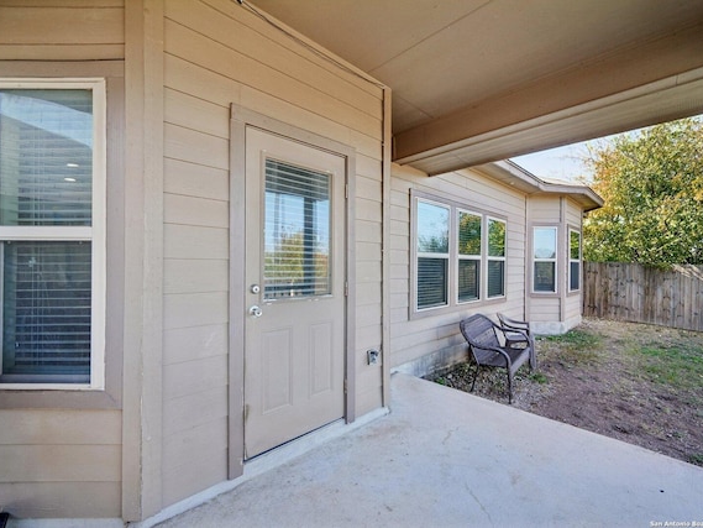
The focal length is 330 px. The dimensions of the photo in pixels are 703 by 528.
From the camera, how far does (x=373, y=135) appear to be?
2616 mm

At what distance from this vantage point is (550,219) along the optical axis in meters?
6.43

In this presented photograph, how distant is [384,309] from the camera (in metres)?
2.67

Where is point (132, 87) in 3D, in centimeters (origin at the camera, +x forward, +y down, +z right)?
(153, -80, -99)

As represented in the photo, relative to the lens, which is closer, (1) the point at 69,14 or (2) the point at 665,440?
(1) the point at 69,14

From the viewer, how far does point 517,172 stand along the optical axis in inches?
201

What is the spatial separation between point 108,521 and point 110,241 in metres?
1.26

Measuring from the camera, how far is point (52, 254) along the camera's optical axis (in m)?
1.57

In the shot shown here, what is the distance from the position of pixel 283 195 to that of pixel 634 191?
1046 centimetres

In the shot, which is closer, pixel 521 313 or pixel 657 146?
pixel 521 313

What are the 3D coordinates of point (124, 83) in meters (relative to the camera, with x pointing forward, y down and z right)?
(1.54, -0.82, -1.04)

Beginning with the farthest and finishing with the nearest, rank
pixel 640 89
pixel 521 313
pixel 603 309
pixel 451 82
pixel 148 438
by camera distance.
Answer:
pixel 603 309 > pixel 521 313 > pixel 451 82 > pixel 640 89 > pixel 148 438

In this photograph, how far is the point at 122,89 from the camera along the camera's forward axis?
60.5 inches

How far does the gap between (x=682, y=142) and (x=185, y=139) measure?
11.6 m

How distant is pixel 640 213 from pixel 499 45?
918cm

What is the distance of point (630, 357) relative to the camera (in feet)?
16.5

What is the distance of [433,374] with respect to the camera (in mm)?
4323

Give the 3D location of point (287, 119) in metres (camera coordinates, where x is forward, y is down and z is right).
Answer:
(2.06, -0.90, -0.39)

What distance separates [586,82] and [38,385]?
362 cm

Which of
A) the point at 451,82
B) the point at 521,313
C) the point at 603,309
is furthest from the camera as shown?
the point at 603,309

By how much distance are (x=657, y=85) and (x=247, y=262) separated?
273 centimetres

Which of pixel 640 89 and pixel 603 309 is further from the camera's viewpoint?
pixel 603 309

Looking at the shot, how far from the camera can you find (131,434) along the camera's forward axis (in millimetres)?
1511
